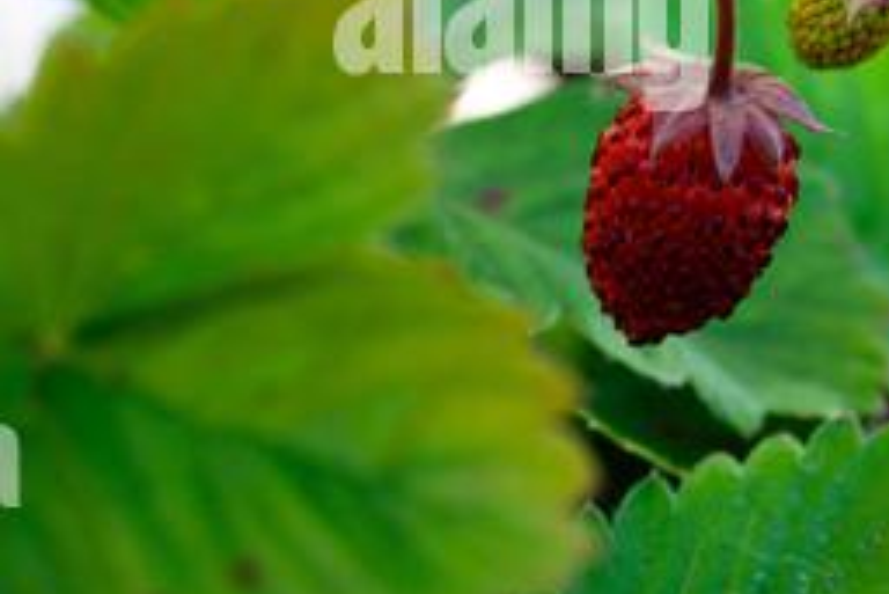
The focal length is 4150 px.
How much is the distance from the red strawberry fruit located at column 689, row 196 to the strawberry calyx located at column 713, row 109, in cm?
0.6 cm
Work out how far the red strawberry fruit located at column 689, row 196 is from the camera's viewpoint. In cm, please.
24.6 cm
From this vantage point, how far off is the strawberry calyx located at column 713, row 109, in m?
0.248 m
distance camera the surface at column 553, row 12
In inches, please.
12.1 in
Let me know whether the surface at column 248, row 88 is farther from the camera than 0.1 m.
Yes
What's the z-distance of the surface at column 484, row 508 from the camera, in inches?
7.6 in
